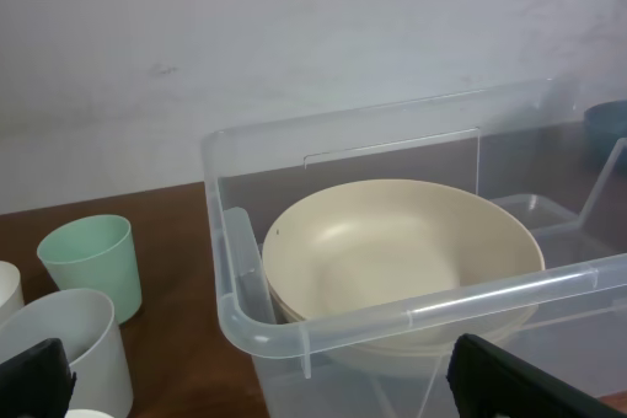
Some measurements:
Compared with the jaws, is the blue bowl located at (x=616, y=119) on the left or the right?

right

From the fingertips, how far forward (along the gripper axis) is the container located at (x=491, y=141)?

35.0 centimeters

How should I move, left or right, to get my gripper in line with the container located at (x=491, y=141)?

right

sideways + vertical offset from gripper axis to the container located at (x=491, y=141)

right: 24.4 centimeters, down: 4.3 centimeters

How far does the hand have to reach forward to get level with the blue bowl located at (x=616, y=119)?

29.4 centimeters

